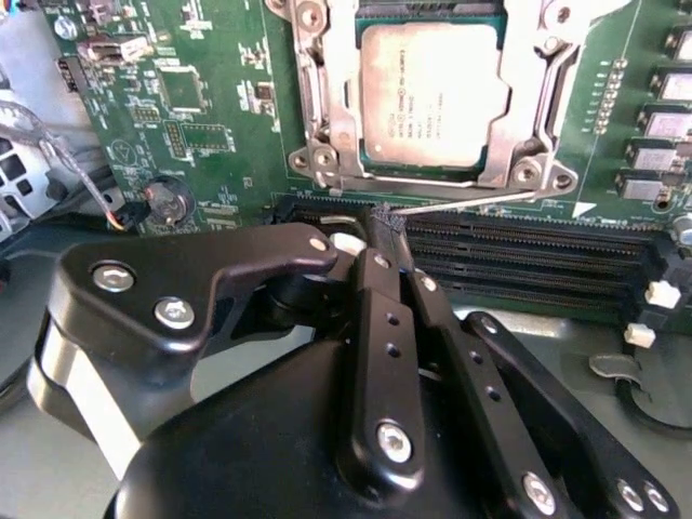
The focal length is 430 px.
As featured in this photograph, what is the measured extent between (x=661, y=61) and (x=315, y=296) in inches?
4.46

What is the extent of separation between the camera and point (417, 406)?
7.2cm

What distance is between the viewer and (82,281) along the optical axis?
0.069 m

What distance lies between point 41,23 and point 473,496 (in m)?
0.228

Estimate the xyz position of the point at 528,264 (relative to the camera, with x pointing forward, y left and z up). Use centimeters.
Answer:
(16.5, -7.1, -0.3)

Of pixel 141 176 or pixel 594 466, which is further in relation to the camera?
pixel 141 176

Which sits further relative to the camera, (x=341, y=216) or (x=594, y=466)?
(x=341, y=216)

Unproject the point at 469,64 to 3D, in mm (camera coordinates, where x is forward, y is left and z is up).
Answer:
(122, -36, 55)

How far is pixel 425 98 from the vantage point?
131mm

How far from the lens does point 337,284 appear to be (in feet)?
0.374

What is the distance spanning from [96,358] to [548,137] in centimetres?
13.2

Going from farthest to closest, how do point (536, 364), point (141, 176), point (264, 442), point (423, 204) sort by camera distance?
point (141, 176), point (423, 204), point (536, 364), point (264, 442)

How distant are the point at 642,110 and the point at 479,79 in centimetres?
4.9

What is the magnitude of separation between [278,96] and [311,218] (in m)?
0.049

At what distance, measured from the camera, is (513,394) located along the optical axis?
4.08 inches

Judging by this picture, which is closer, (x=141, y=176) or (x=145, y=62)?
(x=145, y=62)

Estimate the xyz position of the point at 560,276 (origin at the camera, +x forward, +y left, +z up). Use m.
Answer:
(0.163, -0.082, -0.007)

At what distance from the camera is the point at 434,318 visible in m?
0.110

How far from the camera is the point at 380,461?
0.196ft

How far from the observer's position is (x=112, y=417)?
65mm

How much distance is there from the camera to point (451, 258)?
173 millimetres

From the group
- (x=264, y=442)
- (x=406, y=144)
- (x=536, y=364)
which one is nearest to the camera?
(x=264, y=442)

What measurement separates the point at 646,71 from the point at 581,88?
16mm
